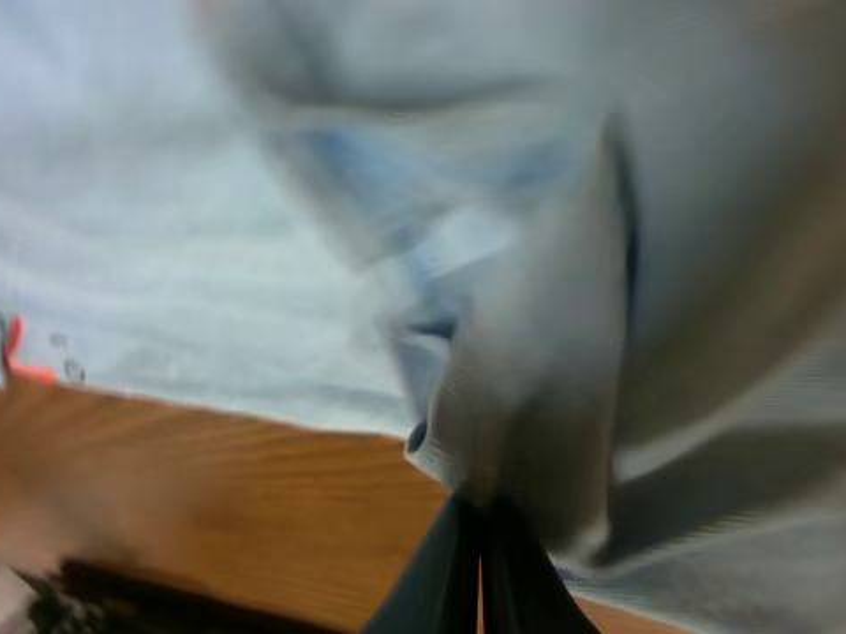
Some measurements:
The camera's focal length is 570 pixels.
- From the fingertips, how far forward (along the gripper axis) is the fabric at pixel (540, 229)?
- 54mm.
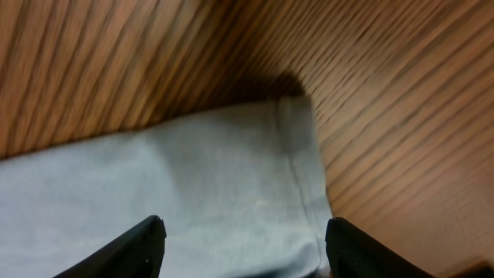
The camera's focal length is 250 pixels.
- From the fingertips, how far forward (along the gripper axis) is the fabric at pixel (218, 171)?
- 45mm.
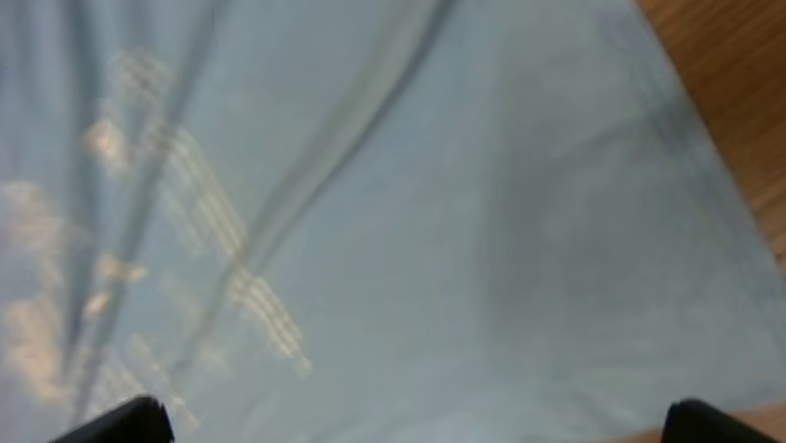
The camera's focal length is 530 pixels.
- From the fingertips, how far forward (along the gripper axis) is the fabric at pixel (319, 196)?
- 191mm.
